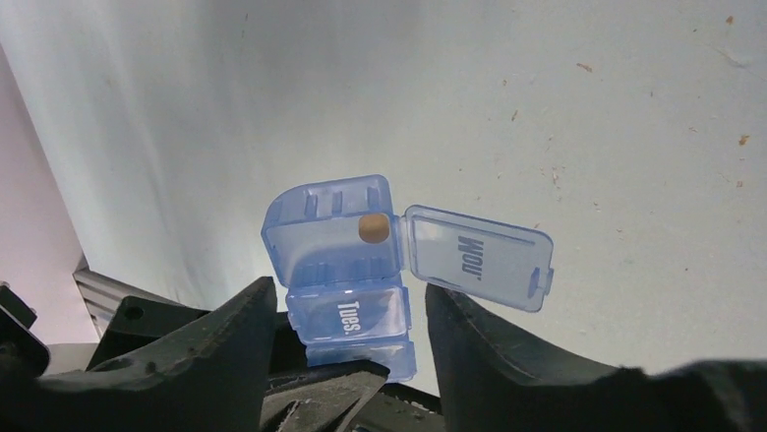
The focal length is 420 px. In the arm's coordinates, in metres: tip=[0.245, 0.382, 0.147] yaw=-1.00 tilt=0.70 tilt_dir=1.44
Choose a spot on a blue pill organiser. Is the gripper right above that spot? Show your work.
Blue pill organiser: at (342, 245)
Going straight down, the gripper lands at: (352, 286)
Error right in the image ≈ 0.006 m (as if seen from straight overhead; perspective puts the point's pixel left of the landing spot)
Error up in the image ≈ 0.024 m
Image right, in the arm's axes = (cos(yaw), sin(yaw)) = (cos(-1.00), sin(-1.00)) = (0.540, -0.841)
Image up, in the arm's axes = (-sin(yaw), cos(yaw)) = (0.841, 0.540)
Move = error right × image right + error up × image up = 0.006 × (0.540, -0.841) + 0.024 × (0.841, 0.540) = (0.023, 0.008) m
Target = tip + move = (0.245, 0.382) + (0.023, 0.008) = (0.268, 0.390) m
Distance to move = √(0.023² + 0.008²) = 0.024 m
Lined up (within 0.02 m)? 0.024 ≥ 0.02, so no
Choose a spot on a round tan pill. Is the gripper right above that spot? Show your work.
Round tan pill: at (375, 225)
Going straight down, the gripper lands at: (352, 286)
Error right in the image ≈ 0.014 m
Error up in the image ≈ 0.030 m
Image right, in the arm's axes = (cos(yaw), sin(yaw)) = (cos(-1.00), sin(-1.00)) = (0.540, -0.841)
Image up, in the arm's axes = (-sin(yaw), cos(yaw)) = (0.841, 0.540)
Move = error right × image right + error up × image up = 0.014 × (0.540, -0.841) + 0.030 × (0.841, 0.540) = (0.033, 0.004) m
Target = tip + move = (0.245, 0.382) + (0.033, 0.004) = (0.278, 0.386) m
Distance to move = √(0.033² + 0.004²) = 0.033 m
Lined up (within 0.02 m)? 0.033 ≥ 0.02, so no
